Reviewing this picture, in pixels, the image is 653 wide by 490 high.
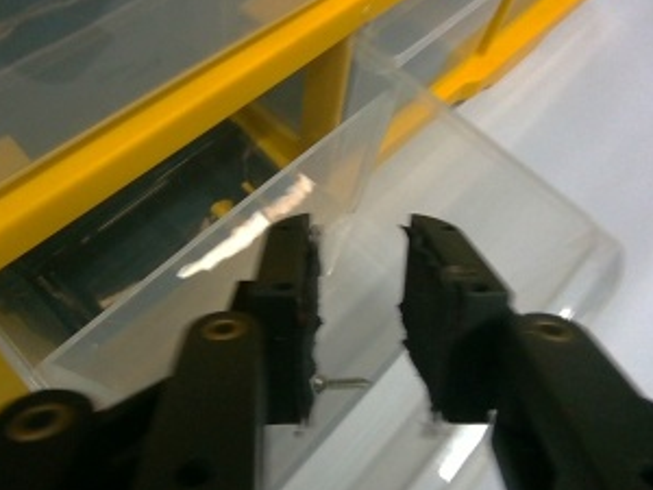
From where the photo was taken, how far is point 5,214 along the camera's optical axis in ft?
0.285

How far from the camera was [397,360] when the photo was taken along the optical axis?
8.02 inches

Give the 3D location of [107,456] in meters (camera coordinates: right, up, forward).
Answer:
(-0.028, -0.027, 0.060)

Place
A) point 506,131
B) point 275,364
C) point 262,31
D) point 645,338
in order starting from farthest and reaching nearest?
point 506,131 > point 645,338 > point 262,31 > point 275,364

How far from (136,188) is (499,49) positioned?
202 millimetres

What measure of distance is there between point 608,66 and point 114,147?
1.022ft

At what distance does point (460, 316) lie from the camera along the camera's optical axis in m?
0.079

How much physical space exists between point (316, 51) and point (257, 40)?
0.062ft

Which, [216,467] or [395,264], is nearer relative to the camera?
[216,467]

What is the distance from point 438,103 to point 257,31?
53 mm

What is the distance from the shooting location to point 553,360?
0.065m

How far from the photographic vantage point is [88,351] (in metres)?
0.102

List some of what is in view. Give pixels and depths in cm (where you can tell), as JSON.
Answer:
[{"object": "drawer", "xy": [508, 249]}, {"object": "small screw", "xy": [340, 382], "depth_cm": 19.5}]

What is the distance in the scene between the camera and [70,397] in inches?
2.36

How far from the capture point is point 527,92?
0.280 metres

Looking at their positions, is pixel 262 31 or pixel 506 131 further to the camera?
pixel 506 131

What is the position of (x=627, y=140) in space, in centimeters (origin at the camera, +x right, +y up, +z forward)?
(17.3, 6.0, 27.2)

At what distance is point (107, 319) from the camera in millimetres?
101
